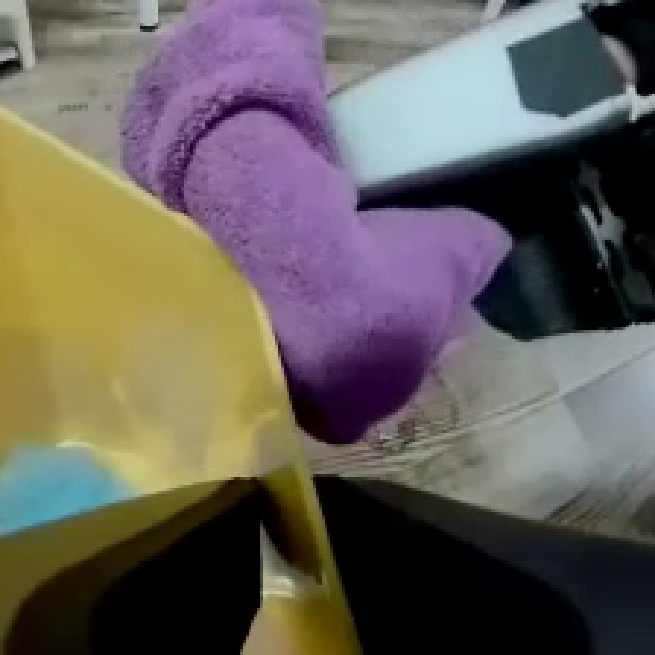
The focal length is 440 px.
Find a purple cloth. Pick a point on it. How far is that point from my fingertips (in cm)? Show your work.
Where the fingertips would meet: at (309, 472), depth ≈ 11.0 cm
Purple cloth: at (226, 112), depth ≈ 7.4 cm
Ahead = object depth - fingertip depth = 7.4 - 11.0 = -3.6 cm
Right of the fingertips ≈ -1.7 cm
Down from the fingertips ≈ -8.1 cm
Straight-line distance = √(ahead² + right² + down²) = √((-3.6)² + (-1.7)² + (-8.1)²) = 9.0 cm
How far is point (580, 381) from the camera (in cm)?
43.4
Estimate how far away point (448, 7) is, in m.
0.985
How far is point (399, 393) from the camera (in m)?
0.087
